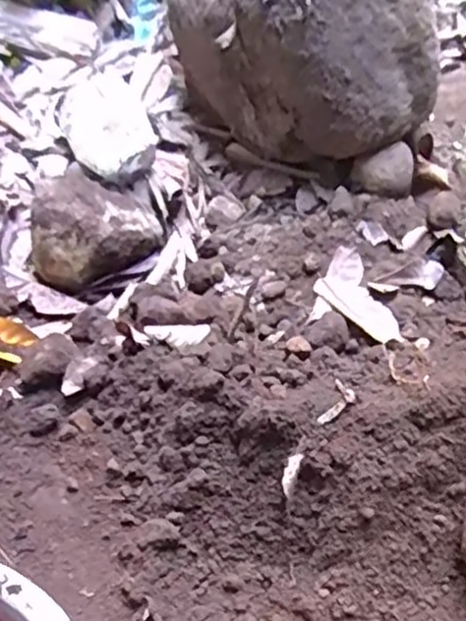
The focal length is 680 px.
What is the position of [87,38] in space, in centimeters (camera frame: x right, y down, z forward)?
(-19.0, -34.6, 107.2)

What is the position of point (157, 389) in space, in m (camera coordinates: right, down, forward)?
(-0.071, 0.081, 0.663)

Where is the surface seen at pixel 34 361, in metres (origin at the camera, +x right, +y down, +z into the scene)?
(-0.191, 0.057, 0.692)

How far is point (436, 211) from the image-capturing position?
0.829 meters

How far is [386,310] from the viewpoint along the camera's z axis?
0.730 m

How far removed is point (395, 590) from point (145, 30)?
860 millimetres

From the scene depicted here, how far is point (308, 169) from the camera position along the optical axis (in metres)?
0.855

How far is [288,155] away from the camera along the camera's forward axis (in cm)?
86.1

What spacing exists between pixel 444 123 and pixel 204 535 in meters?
0.631

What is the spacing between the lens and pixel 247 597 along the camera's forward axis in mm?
560

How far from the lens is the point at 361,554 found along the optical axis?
52.9cm

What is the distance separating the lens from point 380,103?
2.540 ft

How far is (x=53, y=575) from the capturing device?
59.9 cm

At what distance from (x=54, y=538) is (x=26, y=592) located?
0.193m

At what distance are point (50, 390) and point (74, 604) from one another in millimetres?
222

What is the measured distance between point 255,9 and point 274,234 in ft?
0.696

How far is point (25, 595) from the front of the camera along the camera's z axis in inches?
16.86

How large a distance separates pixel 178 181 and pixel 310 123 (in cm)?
18.7
